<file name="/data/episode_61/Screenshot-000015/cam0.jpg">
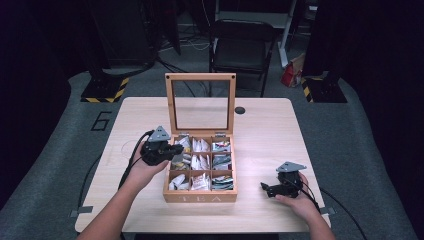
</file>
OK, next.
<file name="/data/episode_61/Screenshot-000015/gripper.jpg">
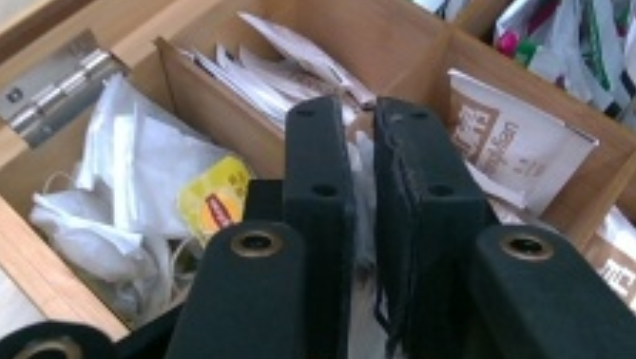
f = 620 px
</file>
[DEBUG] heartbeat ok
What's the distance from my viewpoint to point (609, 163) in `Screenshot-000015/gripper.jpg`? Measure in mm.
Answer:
197
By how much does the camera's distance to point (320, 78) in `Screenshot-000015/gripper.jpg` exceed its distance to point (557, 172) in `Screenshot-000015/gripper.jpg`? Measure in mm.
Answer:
38
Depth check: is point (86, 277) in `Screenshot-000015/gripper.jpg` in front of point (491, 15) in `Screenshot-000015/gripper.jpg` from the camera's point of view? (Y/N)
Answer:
Y
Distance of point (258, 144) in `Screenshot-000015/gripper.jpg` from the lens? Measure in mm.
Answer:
197
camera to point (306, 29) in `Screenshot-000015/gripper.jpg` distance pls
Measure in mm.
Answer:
257
